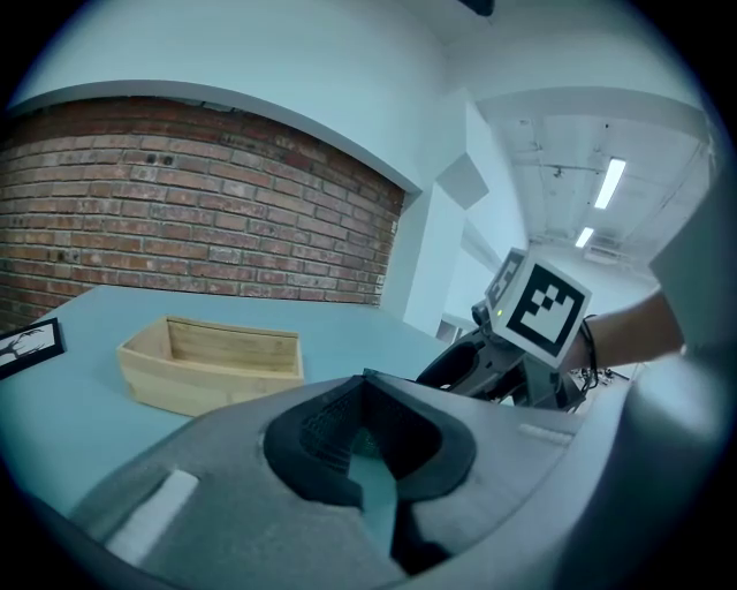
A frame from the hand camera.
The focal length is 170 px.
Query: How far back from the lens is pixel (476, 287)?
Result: 2.012 m.
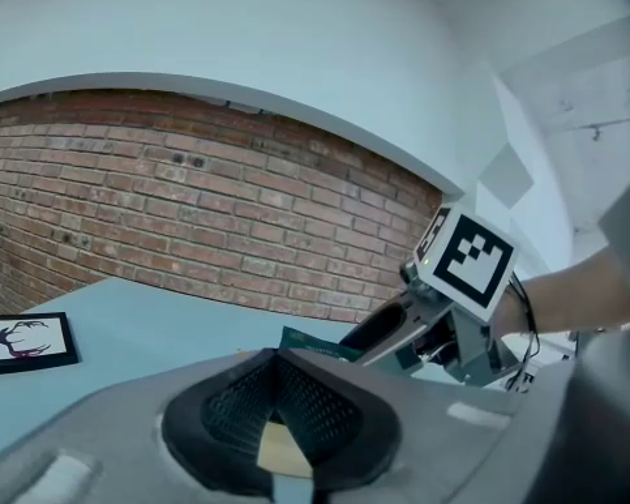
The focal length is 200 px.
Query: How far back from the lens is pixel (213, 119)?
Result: 0.531 m.
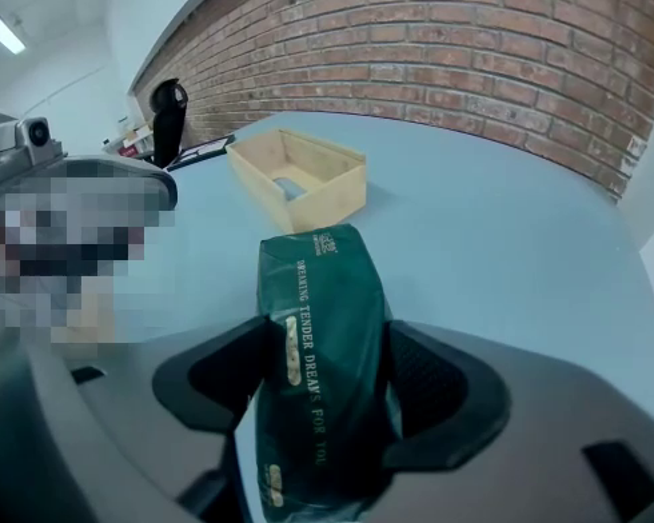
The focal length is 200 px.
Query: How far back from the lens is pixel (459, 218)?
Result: 0.249 m.
